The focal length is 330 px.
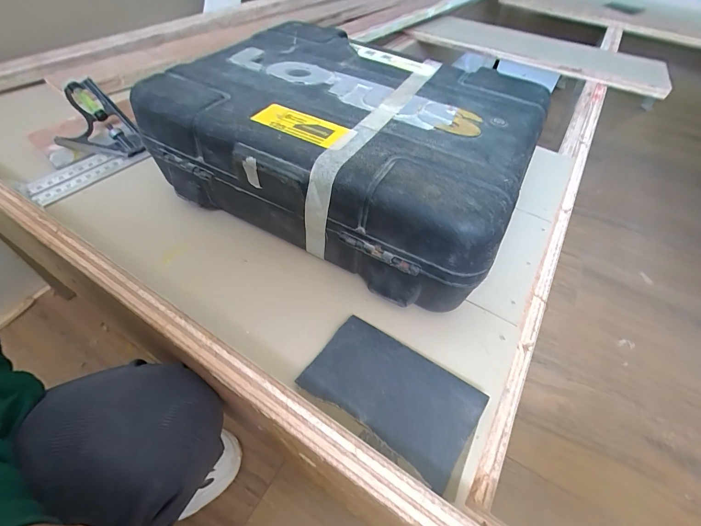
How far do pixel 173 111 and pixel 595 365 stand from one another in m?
0.859

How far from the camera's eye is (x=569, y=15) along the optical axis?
3.211 ft

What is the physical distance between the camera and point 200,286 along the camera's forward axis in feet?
0.922

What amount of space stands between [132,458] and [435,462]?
0.188m

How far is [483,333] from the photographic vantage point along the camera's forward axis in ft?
0.889

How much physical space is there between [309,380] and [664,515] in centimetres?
70.6

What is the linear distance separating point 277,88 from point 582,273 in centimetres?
84.6

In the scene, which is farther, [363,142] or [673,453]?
[673,453]

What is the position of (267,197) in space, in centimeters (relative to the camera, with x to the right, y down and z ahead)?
(-6.5, -5.2, 26.1)

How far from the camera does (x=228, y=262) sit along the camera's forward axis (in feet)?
0.975

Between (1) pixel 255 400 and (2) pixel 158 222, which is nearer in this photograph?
(1) pixel 255 400

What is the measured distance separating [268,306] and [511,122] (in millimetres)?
254

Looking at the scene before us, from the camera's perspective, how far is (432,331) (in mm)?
270

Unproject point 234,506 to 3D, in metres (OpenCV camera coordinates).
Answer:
(-0.182, 0.384, 0.528)

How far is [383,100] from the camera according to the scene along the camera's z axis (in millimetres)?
289

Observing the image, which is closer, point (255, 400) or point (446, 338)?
point (255, 400)

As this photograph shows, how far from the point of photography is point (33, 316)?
69.8 cm

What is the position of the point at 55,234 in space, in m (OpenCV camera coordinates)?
(-0.235, -0.023, 0.267)

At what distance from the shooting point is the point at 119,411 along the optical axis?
0.219 m

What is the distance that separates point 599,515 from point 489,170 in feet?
2.137

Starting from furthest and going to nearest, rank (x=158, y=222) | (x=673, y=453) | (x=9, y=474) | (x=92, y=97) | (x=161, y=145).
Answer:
(x=673, y=453) → (x=92, y=97) → (x=158, y=222) → (x=161, y=145) → (x=9, y=474)

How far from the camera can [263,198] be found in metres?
0.267

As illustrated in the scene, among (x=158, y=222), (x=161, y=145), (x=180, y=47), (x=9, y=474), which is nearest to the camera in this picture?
(x=9, y=474)
